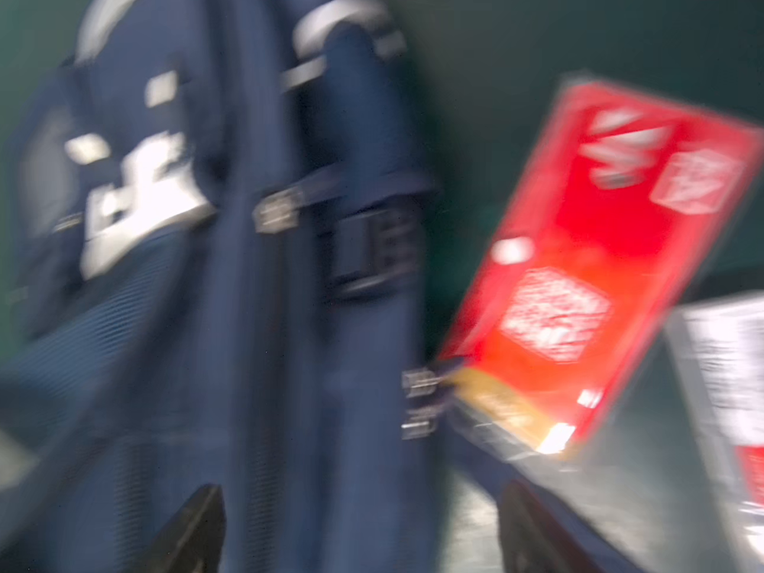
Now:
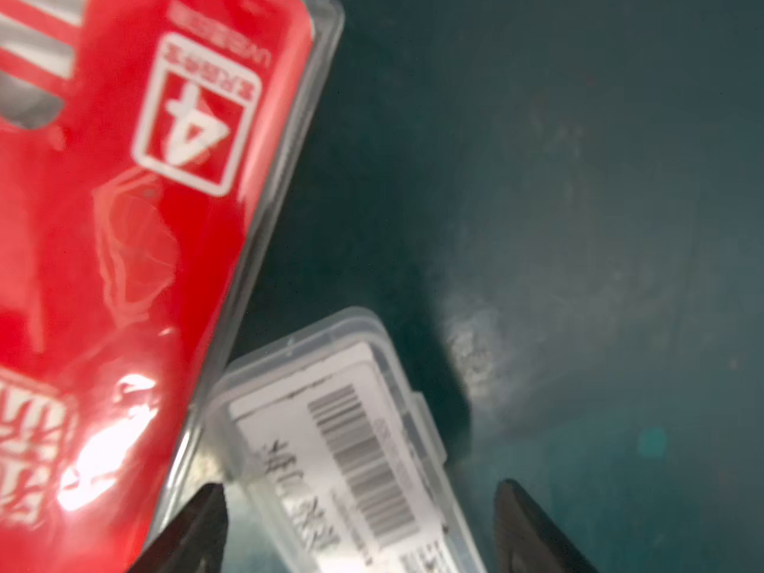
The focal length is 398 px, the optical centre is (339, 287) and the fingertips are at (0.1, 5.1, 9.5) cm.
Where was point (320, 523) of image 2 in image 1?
[728, 393]
